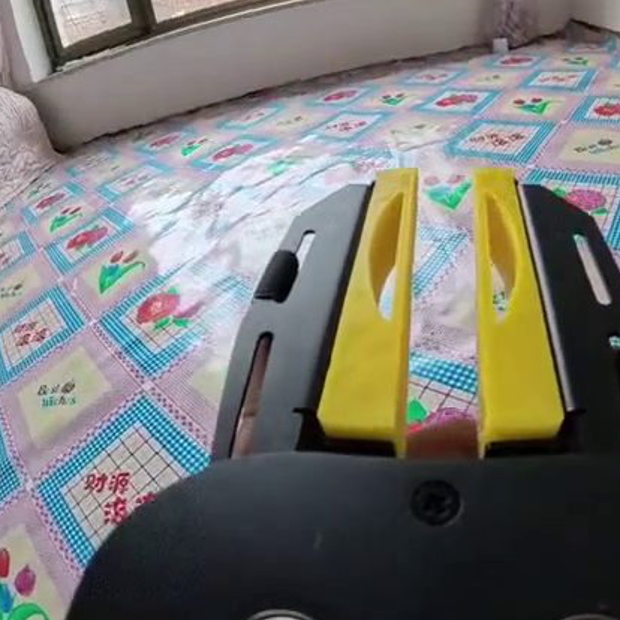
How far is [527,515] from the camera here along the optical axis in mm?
50

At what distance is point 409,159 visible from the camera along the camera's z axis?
105.1 cm

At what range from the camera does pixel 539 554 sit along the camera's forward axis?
0.046 metres

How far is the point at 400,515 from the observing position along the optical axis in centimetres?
5.5

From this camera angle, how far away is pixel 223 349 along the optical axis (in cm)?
72.9

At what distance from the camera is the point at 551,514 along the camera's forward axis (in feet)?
0.160
